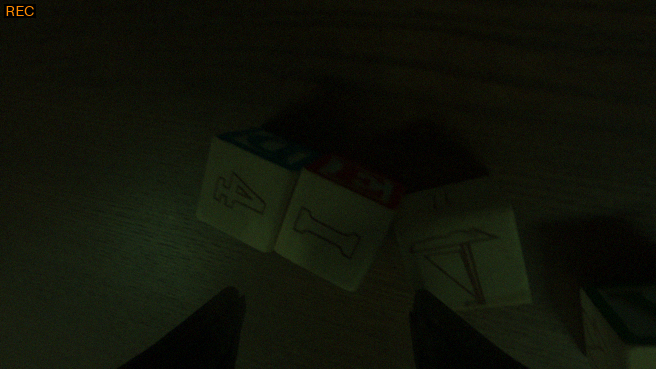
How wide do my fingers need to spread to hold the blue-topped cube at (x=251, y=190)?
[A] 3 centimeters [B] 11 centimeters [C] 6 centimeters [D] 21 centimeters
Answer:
A
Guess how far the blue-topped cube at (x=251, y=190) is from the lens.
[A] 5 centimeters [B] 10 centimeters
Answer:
B
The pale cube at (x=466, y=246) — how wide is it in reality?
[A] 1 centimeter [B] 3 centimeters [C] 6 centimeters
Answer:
B
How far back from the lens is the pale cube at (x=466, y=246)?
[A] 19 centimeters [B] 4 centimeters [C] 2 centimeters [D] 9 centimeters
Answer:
D
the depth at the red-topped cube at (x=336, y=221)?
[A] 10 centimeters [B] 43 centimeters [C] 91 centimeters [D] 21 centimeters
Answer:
A
